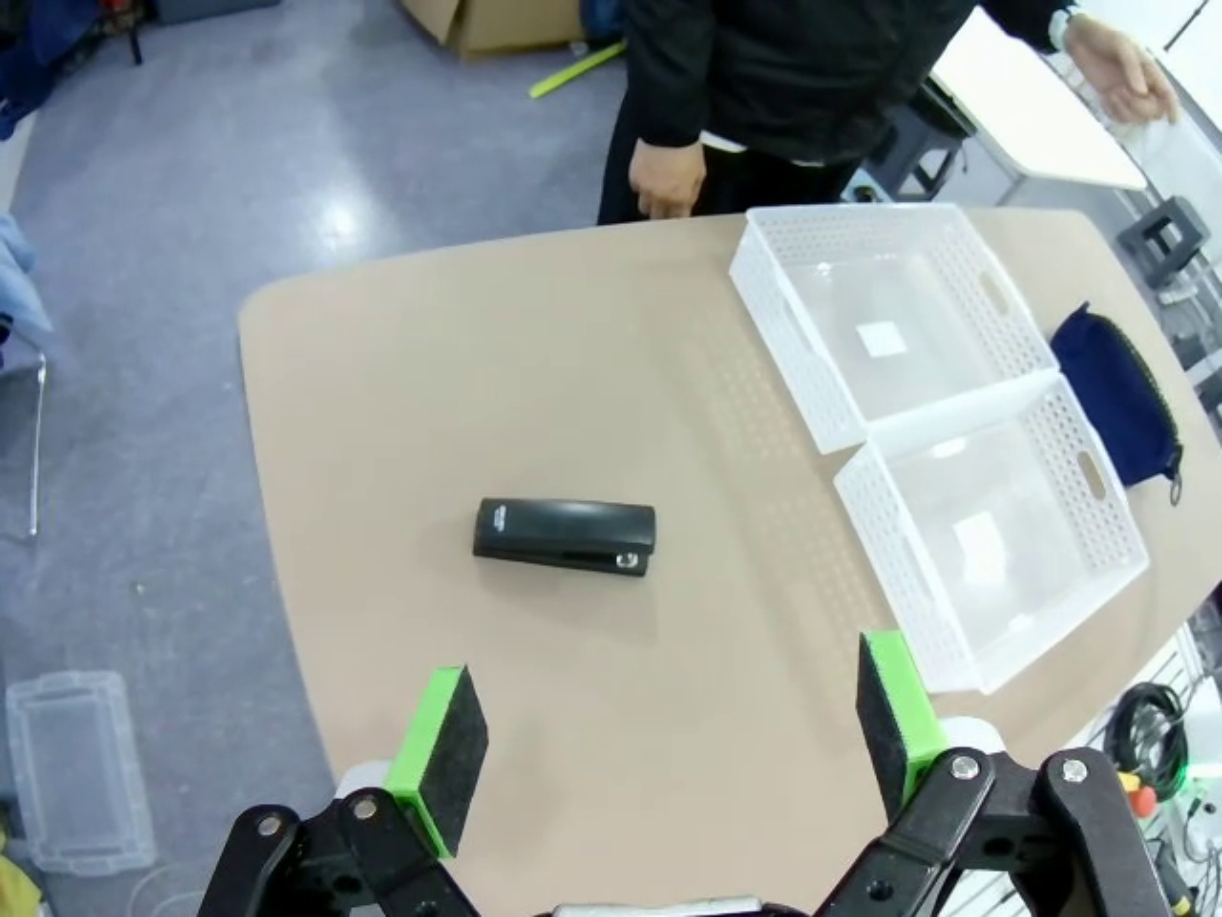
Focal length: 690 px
Input: Using the blue pouch at (1110, 377) as the anchor, say whether the black stapler at (558, 533) is right or left of it in the image.
Output: left
Input: Benchmarked against the blue pouch at (1110, 377), is the black stapler at (558, 533) farther or closer from the viewer's standpoint?
Output: closer
Input: which way does the blue pouch at (1110, 377) move in the image to get to the black stapler at (558, 533), up or down?
Output: down
